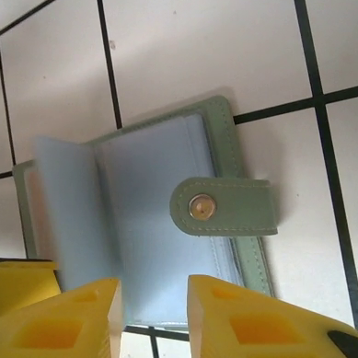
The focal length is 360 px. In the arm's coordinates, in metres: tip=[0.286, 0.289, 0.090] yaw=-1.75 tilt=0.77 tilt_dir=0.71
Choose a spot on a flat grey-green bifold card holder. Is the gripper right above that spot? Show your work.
Flat grey-green bifold card holder: pixel (239, 212)
Going straight down, the gripper lands at: (258, 240)
Error right in the image ≈ -0.002 m
Error up in the image ≈ 0.013 m
Image right, in the arm's axes = (cos(yaw), sin(yaw)) = (cos(-1.75), sin(-1.75)) = (-0.178, -0.984)
Image up, in the arm's axes = (-sin(yaw), cos(yaw)) = (0.984, -0.178)
Move = error right × image right + error up × image up = -0.002 × (-0.178, -0.984) + 0.013 × (0.984, -0.178) = (0.013, 0.000) m
Target = tip + move = (0.286, 0.289) + (0.013, 0.000) = (0.299, 0.289) m
Length of the move = √(0.013² + 0.000²) = 0.013 m
Lined up (within 0.02 m)? 0.013 < 0.02, so yes
